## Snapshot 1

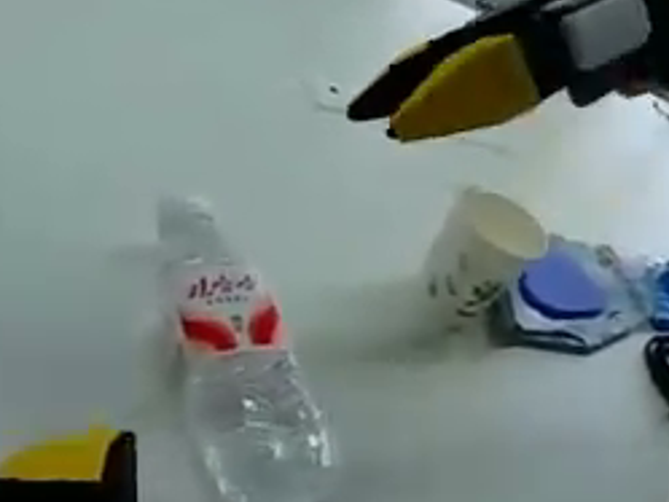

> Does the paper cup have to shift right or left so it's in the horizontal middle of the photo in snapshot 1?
Left.
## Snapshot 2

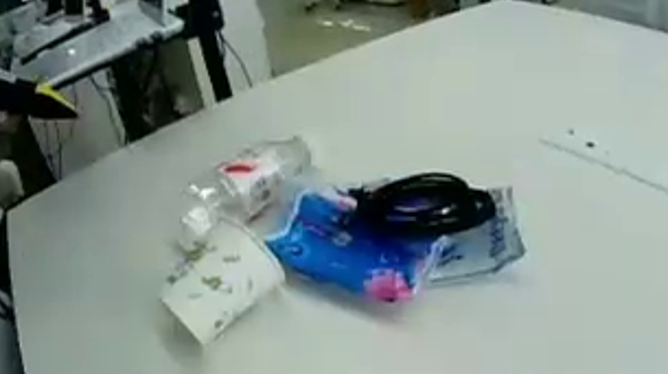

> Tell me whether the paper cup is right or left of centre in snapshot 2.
Left.
